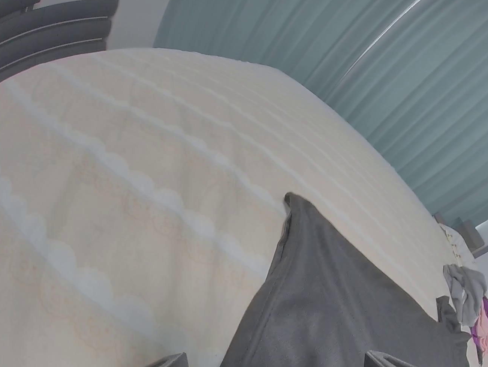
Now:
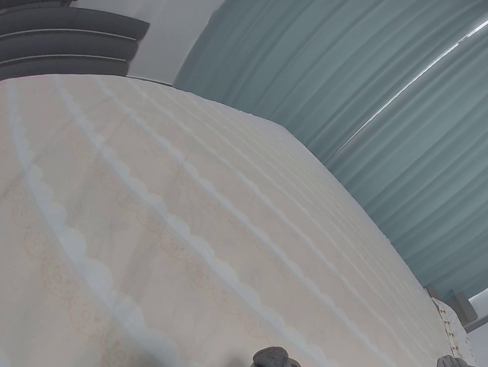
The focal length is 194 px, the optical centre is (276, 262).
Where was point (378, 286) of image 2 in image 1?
[385, 194]
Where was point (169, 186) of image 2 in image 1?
[229, 114]
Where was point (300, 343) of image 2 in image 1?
[334, 207]
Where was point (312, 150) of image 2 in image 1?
[310, 86]
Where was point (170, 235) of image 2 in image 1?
[245, 140]
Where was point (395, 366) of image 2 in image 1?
[404, 248]
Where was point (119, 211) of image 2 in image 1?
[210, 127]
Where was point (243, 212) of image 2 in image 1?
[279, 131]
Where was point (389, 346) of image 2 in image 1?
[397, 233]
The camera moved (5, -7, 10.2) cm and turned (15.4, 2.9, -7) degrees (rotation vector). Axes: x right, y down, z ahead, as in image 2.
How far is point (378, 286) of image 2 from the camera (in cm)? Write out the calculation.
Same point in image 1: (385, 194)
Lens distortion: too large to triangulate
Depth: about 41.2 cm
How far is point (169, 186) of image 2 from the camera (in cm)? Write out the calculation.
Same point in image 1: (229, 114)
Lens distortion: too large to triangulate
Depth: about 17.2 cm
